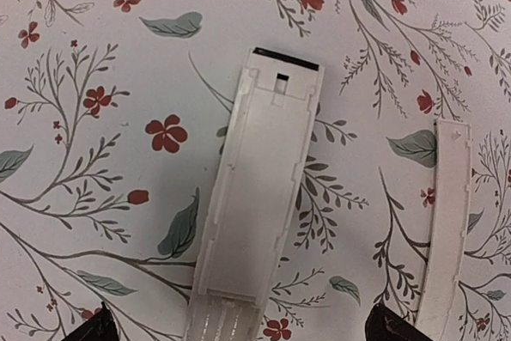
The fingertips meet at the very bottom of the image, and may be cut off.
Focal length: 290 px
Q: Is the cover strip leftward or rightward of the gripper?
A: right
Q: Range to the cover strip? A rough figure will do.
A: 5 inches
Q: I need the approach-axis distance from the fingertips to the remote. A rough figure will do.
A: 1 inch
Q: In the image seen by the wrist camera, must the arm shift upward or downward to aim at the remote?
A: up
